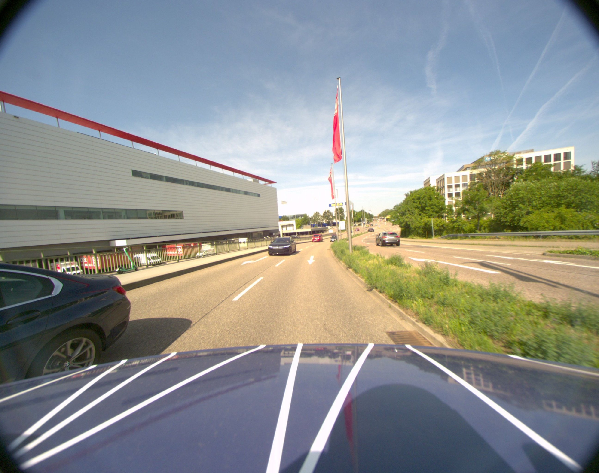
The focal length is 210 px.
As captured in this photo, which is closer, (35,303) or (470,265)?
(35,303)

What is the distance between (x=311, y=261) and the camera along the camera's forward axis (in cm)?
1477

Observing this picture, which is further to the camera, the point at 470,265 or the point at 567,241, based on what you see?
the point at 567,241

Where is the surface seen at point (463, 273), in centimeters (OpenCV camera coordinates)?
(569, 122, 737)

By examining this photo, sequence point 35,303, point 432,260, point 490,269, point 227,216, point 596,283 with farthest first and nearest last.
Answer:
point 227,216, point 432,260, point 490,269, point 596,283, point 35,303

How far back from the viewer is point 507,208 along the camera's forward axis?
81.7 feet

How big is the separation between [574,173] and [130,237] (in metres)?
79.7

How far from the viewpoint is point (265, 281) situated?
7.94 m

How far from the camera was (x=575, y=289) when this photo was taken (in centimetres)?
496

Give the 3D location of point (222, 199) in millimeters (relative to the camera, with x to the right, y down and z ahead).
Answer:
(-28749, -14438, 77154)

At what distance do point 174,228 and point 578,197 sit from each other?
2885 inches

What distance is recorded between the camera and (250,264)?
1285 centimetres

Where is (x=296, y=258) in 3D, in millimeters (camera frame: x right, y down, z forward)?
(-307, 1481, 15738)

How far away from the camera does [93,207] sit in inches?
1683

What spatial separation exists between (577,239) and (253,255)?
24029 millimetres

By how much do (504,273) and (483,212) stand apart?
20.9 meters

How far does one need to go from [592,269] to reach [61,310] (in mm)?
13612

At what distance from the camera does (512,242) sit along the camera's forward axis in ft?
61.7

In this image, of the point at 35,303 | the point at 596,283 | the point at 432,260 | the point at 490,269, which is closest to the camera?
the point at 35,303

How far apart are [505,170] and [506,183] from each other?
9.90 feet

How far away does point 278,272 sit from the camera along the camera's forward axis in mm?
9894

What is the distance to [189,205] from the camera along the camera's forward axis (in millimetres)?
64003

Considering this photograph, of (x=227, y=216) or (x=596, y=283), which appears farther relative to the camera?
(x=227, y=216)
